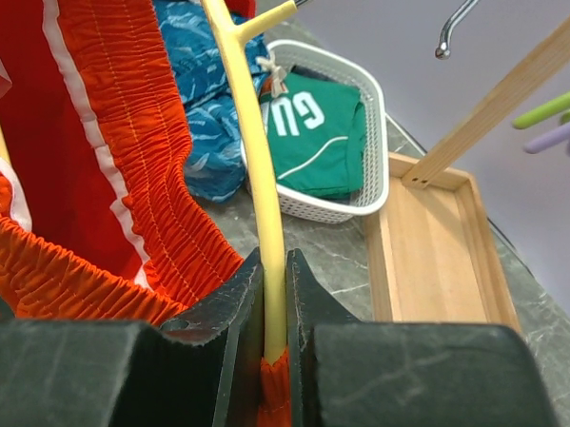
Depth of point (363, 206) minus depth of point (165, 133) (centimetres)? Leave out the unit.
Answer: 38.5
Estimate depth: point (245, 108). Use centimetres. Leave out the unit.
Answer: 12.4
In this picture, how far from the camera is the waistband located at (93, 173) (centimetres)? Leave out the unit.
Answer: 22.8
